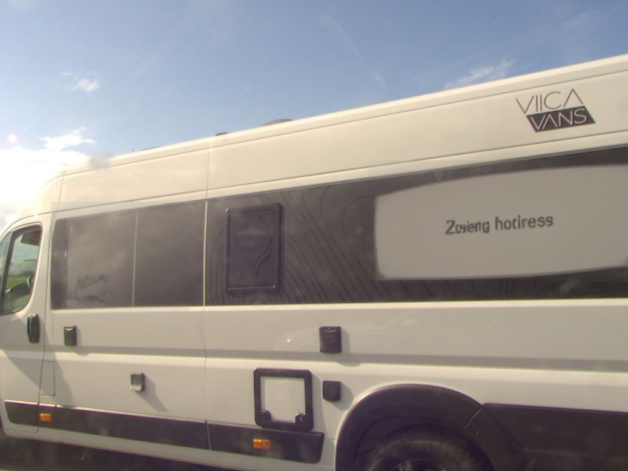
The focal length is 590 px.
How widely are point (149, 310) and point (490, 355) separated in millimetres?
2174

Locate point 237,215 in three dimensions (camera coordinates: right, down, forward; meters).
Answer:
(-0.50, -0.12, 3.77)

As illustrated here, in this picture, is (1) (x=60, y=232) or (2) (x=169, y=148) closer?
(2) (x=169, y=148)

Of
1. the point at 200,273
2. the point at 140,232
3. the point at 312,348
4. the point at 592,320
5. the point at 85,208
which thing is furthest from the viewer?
the point at 85,208

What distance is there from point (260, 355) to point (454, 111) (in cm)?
169

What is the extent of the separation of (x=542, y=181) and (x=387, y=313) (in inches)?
37.9

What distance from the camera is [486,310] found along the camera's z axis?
9.93 ft

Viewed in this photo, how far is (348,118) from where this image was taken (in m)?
3.55

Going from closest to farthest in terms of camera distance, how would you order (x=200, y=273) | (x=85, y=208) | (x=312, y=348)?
(x=312, y=348) → (x=200, y=273) → (x=85, y=208)

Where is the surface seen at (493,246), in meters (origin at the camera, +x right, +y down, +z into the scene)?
(0.89, 0.06, 3.13)

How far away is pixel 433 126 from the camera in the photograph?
3.32m

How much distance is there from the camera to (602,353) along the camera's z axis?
2.80 metres

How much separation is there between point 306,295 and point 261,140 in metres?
1.01

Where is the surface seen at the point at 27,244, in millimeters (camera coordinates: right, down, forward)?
(-2563, 69, 5073)

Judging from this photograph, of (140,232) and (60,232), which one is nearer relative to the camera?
(140,232)

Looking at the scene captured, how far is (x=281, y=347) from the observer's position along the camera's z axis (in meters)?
3.47

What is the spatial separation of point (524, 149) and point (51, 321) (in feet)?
11.2

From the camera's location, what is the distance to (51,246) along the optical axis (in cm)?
441

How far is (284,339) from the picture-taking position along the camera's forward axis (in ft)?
11.3

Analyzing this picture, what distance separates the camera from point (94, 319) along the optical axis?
413cm

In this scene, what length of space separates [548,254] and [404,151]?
36.7 inches

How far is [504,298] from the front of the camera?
3.00 m

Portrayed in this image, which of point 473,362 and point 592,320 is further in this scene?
point 473,362
